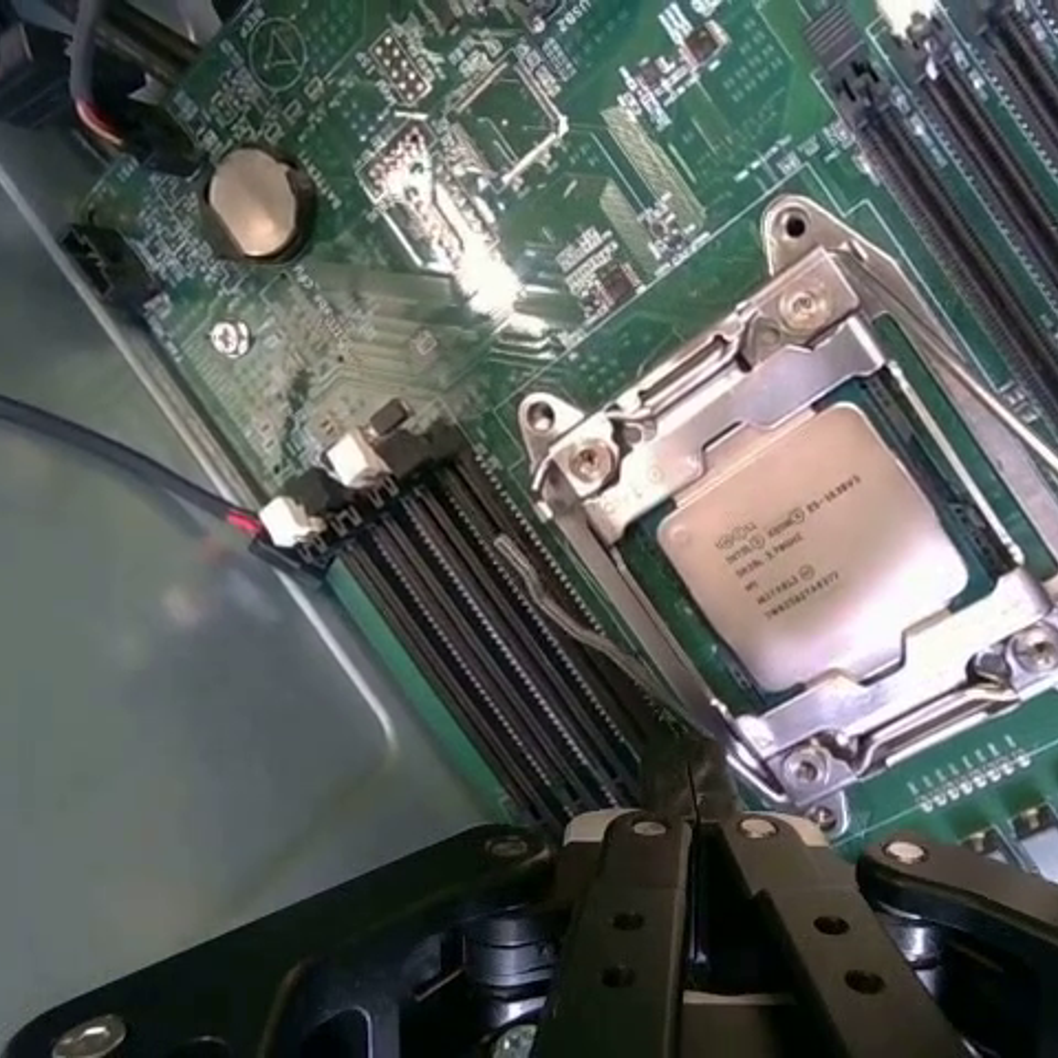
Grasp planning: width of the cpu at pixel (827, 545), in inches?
1.7
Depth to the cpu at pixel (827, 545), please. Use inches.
5.9
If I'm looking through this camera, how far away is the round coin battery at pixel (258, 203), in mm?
167
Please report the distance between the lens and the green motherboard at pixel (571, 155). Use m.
0.154
